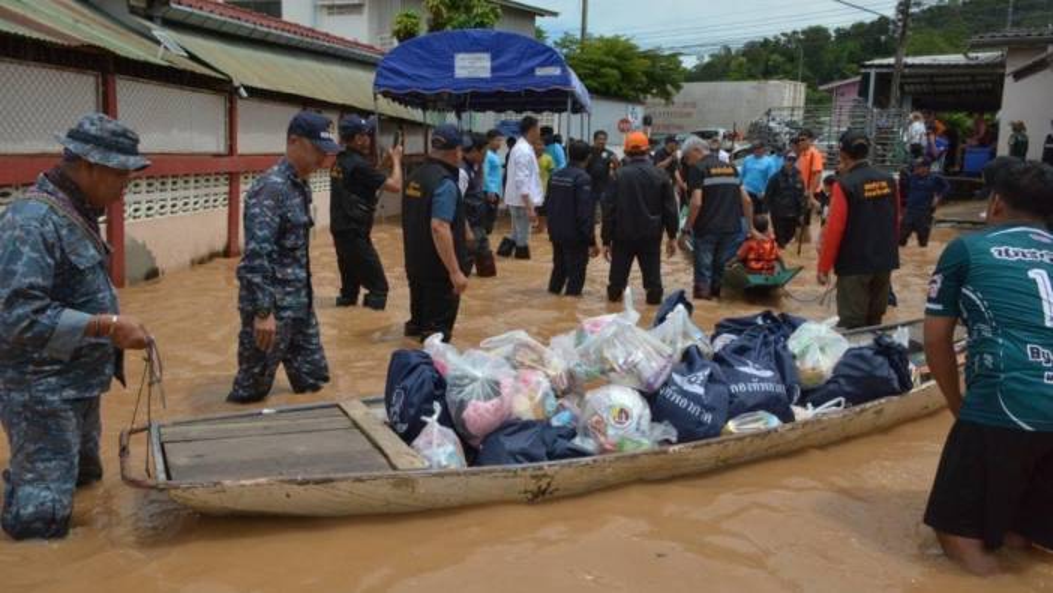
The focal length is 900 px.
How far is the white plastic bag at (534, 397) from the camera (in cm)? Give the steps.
Opposite edges: (533, 369), (533, 420)
True size ~ 25.6 cm
Size in pixels = 420 - 369 = 51 px
Depth = focal length * true size / size in pixels = 900 * 25.6 / 51 = 451.8 cm
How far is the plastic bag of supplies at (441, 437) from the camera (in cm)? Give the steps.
Opposite edges: (432, 407), (466, 466)
True size ~ 32.6 cm
Size in pixels = sqrt((466 - 432)**2 + (466 - 407)**2) = 68 px
Depth = focal length * true size / size in pixels = 900 * 32.6 / 68 = 431.5 cm
